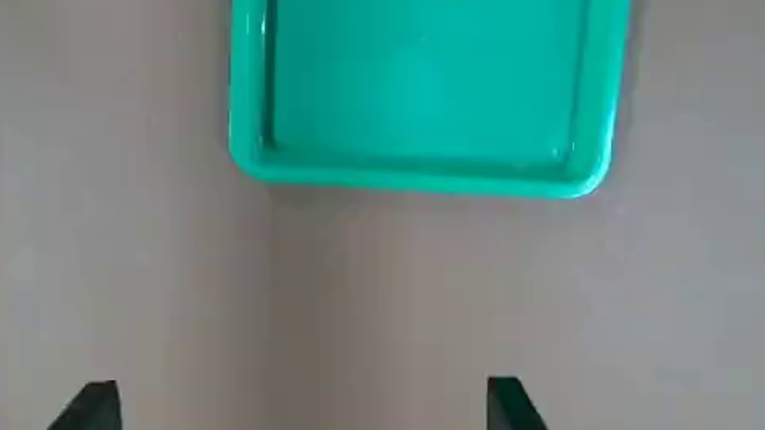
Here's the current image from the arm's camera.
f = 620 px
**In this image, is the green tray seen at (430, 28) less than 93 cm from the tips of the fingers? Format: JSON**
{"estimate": true}

